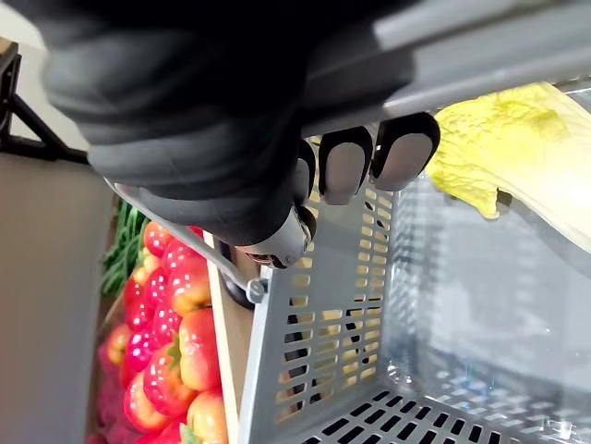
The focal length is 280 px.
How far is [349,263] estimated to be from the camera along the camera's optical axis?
0.25 meters

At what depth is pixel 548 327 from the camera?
21.9 cm

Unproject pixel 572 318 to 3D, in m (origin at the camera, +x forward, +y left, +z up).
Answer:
(0.207, -0.217, -0.065)

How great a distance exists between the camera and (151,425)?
0.34 m

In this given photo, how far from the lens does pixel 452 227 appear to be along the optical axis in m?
0.27

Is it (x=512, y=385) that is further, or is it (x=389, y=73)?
(x=512, y=385)

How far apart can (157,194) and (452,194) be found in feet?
0.88

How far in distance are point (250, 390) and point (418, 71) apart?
17.8cm

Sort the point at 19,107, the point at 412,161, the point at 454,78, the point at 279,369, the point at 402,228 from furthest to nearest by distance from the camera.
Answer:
the point at 19,107
the point at 402,228
the point at 279,369
the point at 412,161
the point at 454,78

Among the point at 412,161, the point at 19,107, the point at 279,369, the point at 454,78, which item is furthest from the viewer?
the point at 19,107

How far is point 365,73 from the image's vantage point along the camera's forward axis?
0.06 metres

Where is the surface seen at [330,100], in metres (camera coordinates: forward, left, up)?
(0.069, -0.010, 0.033)

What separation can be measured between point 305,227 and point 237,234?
0.127 feet

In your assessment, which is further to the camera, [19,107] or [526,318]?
[19,107]

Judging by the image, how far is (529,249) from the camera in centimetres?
23.0

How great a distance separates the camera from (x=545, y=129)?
17.9 centimetres

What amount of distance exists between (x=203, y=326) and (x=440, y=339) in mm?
246

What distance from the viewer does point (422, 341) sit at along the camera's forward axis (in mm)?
275

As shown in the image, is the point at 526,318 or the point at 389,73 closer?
the point at 389,73

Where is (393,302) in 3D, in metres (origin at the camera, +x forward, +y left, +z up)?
(0.296, -0.113, -0.075)

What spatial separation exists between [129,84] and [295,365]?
211mm

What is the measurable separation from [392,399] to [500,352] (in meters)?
0.10

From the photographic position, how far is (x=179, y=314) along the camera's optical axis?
14.20 inches
